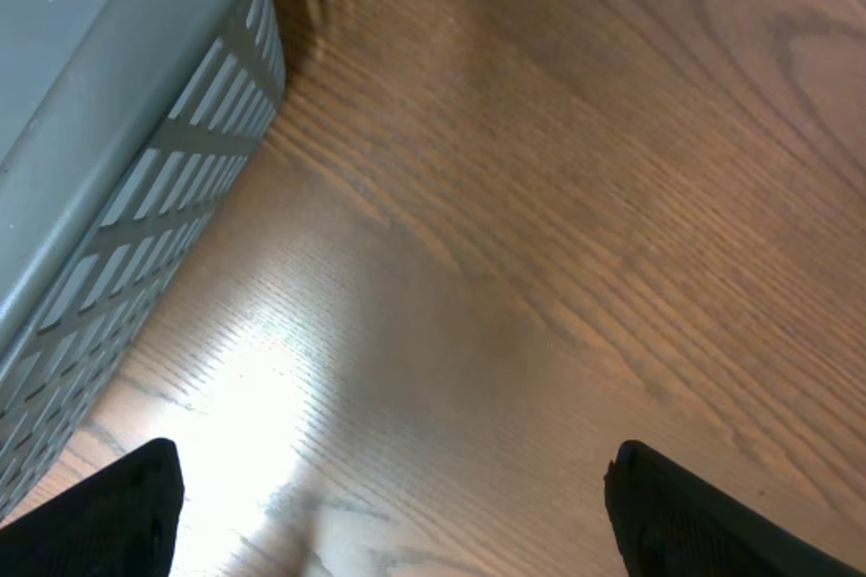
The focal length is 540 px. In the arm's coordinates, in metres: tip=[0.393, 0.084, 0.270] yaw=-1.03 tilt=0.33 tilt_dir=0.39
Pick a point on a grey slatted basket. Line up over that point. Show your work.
Grey slatted basket: at (23, 179)
Spot straight below the gripper: (369, 274)
Offset right in the image ≈ -0.073 m
Offset up in the image ≈ 0.051 m
Image right, in the arm's axes = (cos(yaw), sin(yaw)) = (cos(-1.03), sin(-1.03)) = (0.515, -0.857)
Image up, in the arm's axes = (-sin(yaw), cos(yaw)) = (0.857, 0.515)
Move = offset right · image right + offset up · image up = -0.073 · (0.515, -0.857) + 0.051 · (0.857, 0.515) = (0.006, 0.089) m
Goal = tip + move = (0.393, 0.084) + (0.006, 0.089) = (0.399, 0.173) m
Distance to move = √(0.006² + 0.089²) = 0.089 m
Lined up before the move (within 0.02 m)? 0.089 ≥ 0.02, so no
